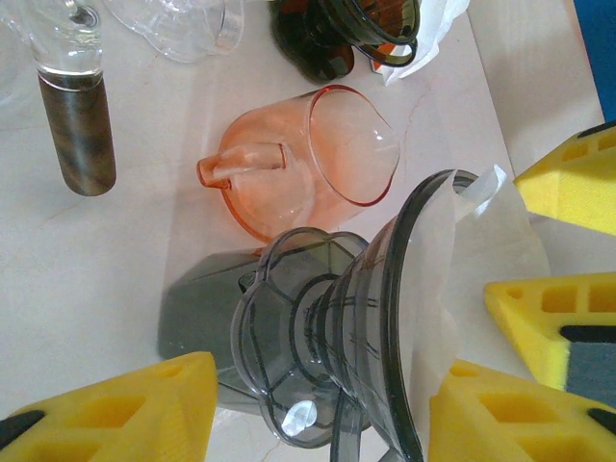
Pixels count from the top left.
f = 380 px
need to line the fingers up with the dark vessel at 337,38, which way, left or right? right
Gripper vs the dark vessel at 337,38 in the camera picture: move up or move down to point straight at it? up
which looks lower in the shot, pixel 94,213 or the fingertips the fingertips
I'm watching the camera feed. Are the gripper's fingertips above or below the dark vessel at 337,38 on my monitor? below
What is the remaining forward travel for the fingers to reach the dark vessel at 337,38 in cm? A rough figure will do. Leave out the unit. 28
